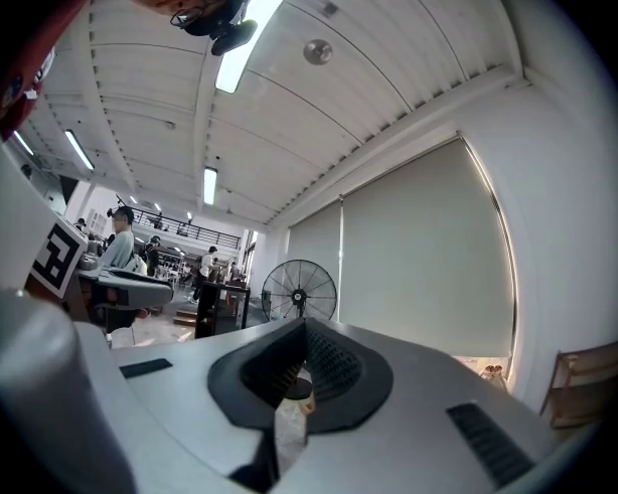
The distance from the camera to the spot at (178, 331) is 204 cm.
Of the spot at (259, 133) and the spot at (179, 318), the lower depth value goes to the spot at (259, 133).
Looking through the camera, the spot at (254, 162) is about 214 cm away.
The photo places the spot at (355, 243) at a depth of 192 cm.
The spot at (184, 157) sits 191 cm from the camera.
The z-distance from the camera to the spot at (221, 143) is 174 cm.
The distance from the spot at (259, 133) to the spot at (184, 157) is 150 cm.
